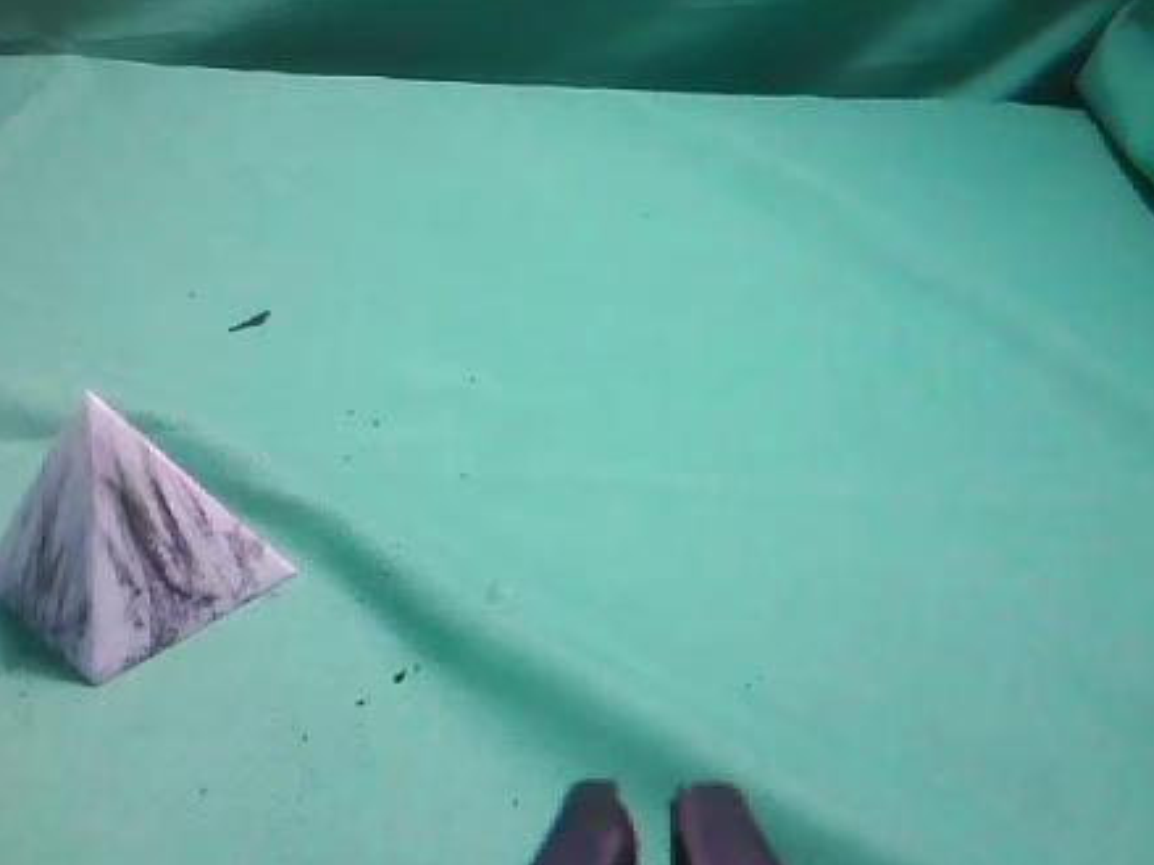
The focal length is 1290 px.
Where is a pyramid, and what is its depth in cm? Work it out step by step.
Location: (119, 556)
Endpoints: (33, 485), (198, 628)
Apparent size = sqrt((198 - 33)^2 + (628 - 485)^2) = 218 px
True size: about 5.6 cm
Depth = focal length * true size / apparent size = 1290 * 5.6 / 218 = 33.1 cm
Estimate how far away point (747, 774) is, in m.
0.308
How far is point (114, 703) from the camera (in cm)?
32.2
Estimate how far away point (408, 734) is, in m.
0.316
